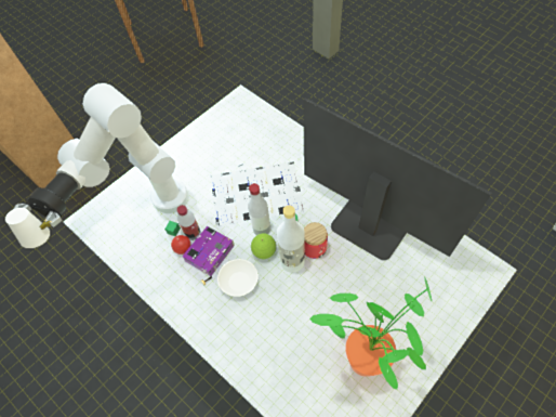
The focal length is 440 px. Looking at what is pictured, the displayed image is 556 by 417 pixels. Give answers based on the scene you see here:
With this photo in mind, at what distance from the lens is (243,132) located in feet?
5.416

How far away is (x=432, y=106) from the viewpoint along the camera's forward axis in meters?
2.531

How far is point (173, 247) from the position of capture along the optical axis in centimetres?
135.7

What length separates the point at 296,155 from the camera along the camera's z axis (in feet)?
5.189

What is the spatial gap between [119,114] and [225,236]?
471 mm

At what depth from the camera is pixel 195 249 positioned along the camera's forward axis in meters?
1.359

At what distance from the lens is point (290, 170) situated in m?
1.547

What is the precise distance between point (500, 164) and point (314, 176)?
1401 mm

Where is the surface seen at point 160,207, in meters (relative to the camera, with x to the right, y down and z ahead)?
(-0.381, -0.001, 1.455)

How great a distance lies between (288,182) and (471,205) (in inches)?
25.71

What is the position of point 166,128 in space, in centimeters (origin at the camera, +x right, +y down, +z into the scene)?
(-62.4, -44.2, 254.5)

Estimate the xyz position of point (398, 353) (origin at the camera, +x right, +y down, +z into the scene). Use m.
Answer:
(0.248, 0.298, 0.863)

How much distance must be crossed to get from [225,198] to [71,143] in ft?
1.567

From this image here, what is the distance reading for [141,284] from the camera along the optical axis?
134.8 centimetres

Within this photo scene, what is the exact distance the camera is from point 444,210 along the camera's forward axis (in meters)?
1.113

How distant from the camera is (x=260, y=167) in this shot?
156.2 cm
